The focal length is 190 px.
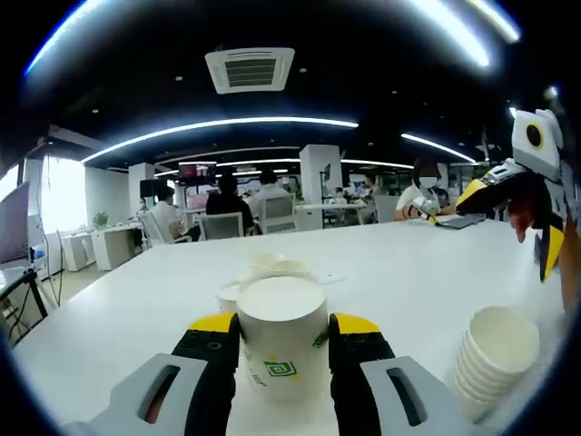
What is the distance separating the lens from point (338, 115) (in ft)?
10.945

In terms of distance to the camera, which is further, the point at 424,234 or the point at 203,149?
the point at 203,149

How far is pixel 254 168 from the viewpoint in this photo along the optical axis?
5511 mm

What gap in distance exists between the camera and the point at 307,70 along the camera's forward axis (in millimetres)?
1898

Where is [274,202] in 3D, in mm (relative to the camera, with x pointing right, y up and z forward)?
(-152, 318, 2314)

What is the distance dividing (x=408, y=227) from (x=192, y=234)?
2.101 metres

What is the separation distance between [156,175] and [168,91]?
190.31 inches

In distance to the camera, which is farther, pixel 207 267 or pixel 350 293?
pixel 207 267

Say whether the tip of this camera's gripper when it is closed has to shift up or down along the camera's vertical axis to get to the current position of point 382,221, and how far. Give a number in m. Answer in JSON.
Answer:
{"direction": "up", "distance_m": 0.115}

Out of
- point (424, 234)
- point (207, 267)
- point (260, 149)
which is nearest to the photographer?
point (207, 267)

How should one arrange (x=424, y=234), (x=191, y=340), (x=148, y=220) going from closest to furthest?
(x=191, y=340) → (x=424, y=234) → (x=148, y=220)

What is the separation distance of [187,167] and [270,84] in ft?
5.578

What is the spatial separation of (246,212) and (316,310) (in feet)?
6.701

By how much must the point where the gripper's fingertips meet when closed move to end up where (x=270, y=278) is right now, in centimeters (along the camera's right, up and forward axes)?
(-0.8, 1.7, 0.2)

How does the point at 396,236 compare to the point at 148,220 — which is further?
the point at 148,220

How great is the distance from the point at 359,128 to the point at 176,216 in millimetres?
4250

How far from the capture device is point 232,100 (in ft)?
8.458

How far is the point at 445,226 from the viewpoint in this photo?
31.98 inches

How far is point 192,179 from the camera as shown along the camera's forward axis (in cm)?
263.1

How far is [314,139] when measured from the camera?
4923mm

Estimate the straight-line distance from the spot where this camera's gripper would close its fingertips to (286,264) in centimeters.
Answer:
17.9

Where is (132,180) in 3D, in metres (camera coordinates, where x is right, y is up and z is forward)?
(-5.335, 1.657, 4.883)

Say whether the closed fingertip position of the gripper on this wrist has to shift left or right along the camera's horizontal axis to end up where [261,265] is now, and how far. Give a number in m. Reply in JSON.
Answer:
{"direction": "left", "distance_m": 0.040}

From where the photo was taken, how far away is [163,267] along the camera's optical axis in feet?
1.790

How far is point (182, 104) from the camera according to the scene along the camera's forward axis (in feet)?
7.741

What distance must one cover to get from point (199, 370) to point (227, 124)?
4484 millimetres

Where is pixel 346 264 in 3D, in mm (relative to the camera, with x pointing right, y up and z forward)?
(159, -97, 495)
